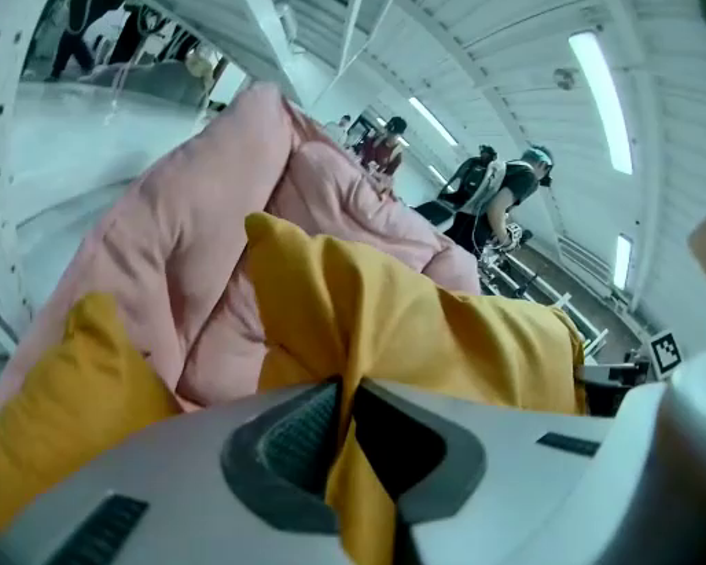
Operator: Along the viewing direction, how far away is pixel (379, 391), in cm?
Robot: approximately 8.9 centimetres
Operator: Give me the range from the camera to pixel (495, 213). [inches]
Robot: approximately 36.0 inches
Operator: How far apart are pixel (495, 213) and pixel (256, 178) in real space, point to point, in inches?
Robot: approximately 43.3 inches
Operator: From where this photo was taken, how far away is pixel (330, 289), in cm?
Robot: approximately 11.7 centimetres
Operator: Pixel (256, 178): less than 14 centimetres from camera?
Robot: no
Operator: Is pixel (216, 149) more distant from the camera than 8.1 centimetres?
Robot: yes
